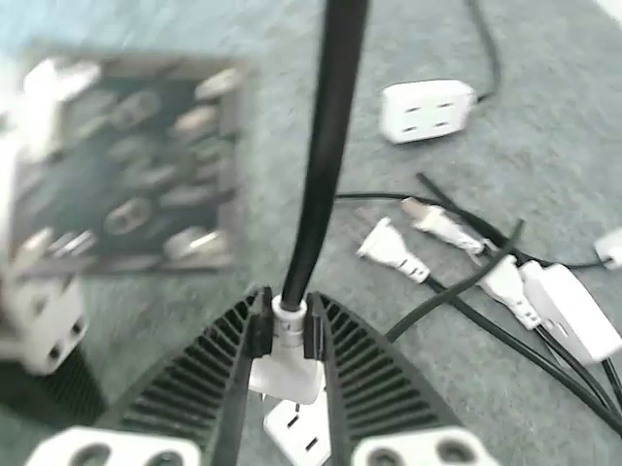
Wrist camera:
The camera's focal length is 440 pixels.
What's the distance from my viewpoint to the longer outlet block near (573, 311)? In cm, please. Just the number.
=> 21.9
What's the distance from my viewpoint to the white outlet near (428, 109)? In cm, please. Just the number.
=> 24.4
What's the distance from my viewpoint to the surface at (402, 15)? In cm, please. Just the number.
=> 31.8
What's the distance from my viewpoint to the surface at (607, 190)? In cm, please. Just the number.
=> 28.1
